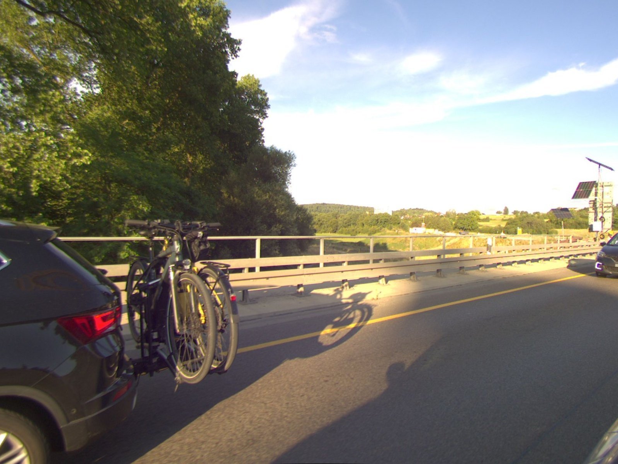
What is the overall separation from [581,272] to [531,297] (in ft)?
23.0

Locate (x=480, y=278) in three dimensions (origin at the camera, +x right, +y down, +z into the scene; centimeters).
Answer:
(522, 135, 1149)

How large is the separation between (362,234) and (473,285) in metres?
3.35

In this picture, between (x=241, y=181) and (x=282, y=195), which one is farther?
(x=241, y=181)

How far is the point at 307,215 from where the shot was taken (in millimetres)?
52257

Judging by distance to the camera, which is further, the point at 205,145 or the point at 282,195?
the point at 205,145

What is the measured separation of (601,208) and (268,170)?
28548mm

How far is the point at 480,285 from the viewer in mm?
10421

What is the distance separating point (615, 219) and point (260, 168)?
101 ft

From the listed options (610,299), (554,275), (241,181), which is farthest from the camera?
(241,181)

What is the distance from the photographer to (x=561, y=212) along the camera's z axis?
28.2 meters

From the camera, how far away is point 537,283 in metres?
10.8

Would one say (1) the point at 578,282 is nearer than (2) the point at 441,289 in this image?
No

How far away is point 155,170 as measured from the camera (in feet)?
82.5

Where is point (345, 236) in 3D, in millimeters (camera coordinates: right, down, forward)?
(1046, 114, 10877)

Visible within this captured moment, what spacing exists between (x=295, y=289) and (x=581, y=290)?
716 cm

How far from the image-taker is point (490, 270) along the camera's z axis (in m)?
13.1

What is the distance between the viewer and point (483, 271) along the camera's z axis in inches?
505

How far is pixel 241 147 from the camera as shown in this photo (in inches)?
2192

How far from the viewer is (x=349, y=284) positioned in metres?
9.12

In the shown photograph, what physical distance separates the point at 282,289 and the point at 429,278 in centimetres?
469

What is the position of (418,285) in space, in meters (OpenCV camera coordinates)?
(2.83, 1.32, 9.81)

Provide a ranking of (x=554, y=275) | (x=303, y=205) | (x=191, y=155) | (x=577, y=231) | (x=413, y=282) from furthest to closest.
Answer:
(x=303, y=205) > (x=191, y=155) > (x=577, y=231) > (x=554, y=275) > (x=413, y=282)
